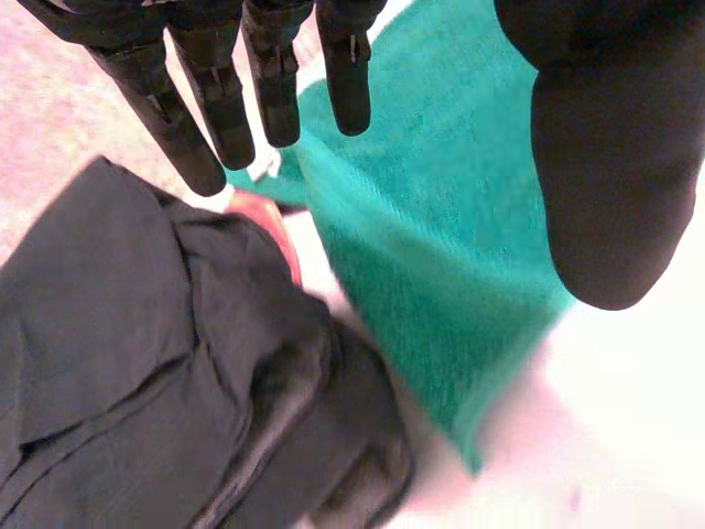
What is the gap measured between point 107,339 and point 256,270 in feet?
0.285

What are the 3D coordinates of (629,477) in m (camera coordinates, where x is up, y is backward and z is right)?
(-0.055, -0.113, 0.073)

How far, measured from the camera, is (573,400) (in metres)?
0.130

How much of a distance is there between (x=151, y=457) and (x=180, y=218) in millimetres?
128

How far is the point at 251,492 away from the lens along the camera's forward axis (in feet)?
0.544

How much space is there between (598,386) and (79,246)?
10.02 inches

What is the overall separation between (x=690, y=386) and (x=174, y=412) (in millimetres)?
186

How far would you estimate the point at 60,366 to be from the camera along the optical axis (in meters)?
0.222

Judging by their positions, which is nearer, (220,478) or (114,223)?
(220,478)

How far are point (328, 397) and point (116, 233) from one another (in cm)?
15.5

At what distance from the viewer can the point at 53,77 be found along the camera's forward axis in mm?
497

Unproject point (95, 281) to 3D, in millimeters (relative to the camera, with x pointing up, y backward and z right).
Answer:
(-7, -232, -140)

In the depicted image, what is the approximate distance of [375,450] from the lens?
15.4 cm

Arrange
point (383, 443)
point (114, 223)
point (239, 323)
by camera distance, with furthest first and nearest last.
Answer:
1. point (114, 223)
2. point (239, 323)
3. point (383, 443)

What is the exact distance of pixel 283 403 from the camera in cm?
16.9

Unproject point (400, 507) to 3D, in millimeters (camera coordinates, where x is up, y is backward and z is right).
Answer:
(-80, -144, 16)

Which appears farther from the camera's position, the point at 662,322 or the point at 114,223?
the point at 114,223

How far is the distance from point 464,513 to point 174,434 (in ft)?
0.401

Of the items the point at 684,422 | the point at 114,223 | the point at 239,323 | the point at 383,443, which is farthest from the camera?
the point at 114,223

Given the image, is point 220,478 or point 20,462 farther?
point 20,462

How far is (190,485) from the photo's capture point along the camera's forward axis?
17.1 centimetres

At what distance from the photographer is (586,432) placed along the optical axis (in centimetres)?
12.4

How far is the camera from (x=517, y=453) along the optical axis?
132 millimetres
